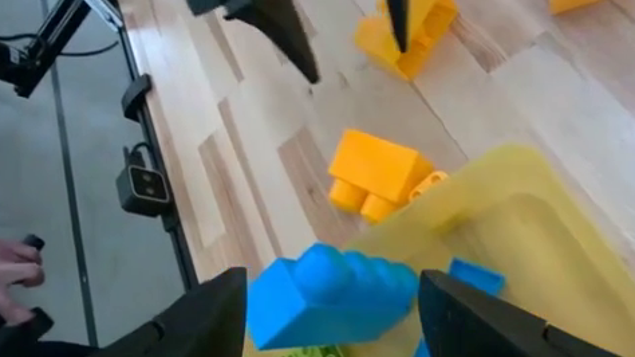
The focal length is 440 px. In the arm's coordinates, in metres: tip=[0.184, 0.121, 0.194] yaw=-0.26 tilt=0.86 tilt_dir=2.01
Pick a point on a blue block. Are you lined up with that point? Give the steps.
Blue block: at (473, 271)
Where the gripper would land, going straight down: (515, 311)
Offset right in the image: about -0.018 m
Offset up in the image: about 0.024 m
Image right, in the arm's axes = (cos(yaw), sin(yaw)) = (cos(-0.26), sin(-0.26)) = (0.966, -0.257)
Image up, in the arm's axes = (-sin(yaw), cos(yaw)) = (0.257, 0.966)
Move = offset right * image right + offset up * image up = -0.018 * (0.966, -0.257) + 0.024 * (0.257, 0.966) = (-0.011, 0.028) m
Goal = tip + move = (0.184, 0.121) + (-0.011, 0.028) = (0.173, 0.149) m
Length of the move = sqrt((-0.011)^2 + 0.028^2) = 0.030 m
Lined up (within 0.02 m)? 0.030 >= 0.02, so no
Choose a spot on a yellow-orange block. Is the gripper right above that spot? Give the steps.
Yellow-orange block: at (432, 2)
Where the gripper would land, going straight down: (515, 311)
Offset right in the image: about -0.021 m
Offset up in the image: about 0.216 m
Image right, in the arm's axes = (cos(yaw), sin(yaw)) = (cos(-0.26), sin(-0.26)) = (0.966, -0.257)
Image up, in the arm's axes = (-sin(yaw), cos(yaw)) = (0.257, 0.966)
Move = offset right * image right + offset up * image up = -0.021 * (0.966, -0.257) + 0.216 * (0.257, 0.966) = (0.035, 0.214) m
Goal = tip + move = (0.184, 0.121) + (0.035, 0.214) = (0.219, 0.335) m
Length of the move = sqrt(0.035^2 + 0.214^2) = 0.217 m
Lined up (within 0.02 m)? 0.217 >= 0.02, so no
